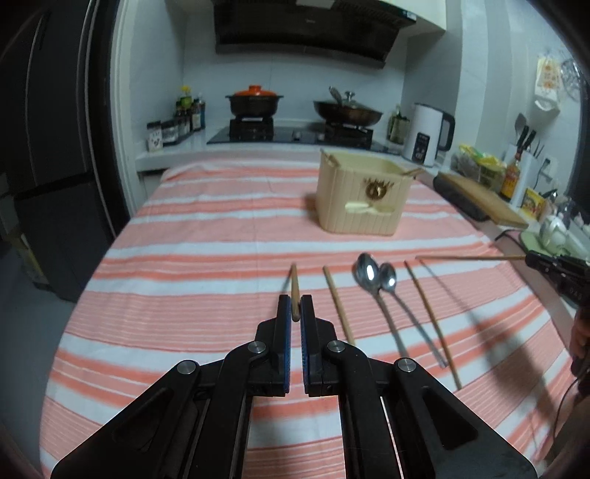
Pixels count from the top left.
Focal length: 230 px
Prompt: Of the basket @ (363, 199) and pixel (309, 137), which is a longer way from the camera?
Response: pixel (309, 137)

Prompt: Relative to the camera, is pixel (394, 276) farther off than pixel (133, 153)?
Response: no

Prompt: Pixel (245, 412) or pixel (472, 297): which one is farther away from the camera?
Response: pixel (472, 297)

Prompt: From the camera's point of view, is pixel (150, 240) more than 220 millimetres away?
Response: yes

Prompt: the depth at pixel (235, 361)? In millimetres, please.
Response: around 71 millimetres

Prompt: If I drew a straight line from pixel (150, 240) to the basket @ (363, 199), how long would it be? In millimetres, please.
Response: around 385 millimetres

